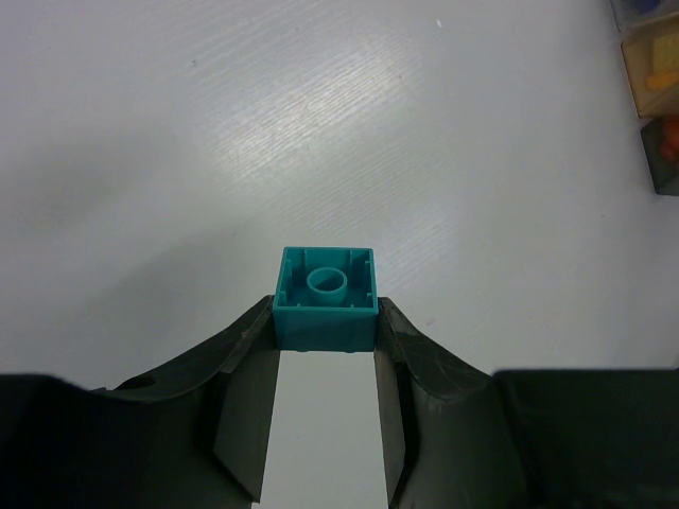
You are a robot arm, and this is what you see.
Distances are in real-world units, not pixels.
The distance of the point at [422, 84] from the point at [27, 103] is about 242mm.
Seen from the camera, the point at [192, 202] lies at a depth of 258mm.
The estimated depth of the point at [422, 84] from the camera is 296mm.
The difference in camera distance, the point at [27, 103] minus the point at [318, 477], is -115mm.
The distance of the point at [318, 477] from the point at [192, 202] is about 238mm.
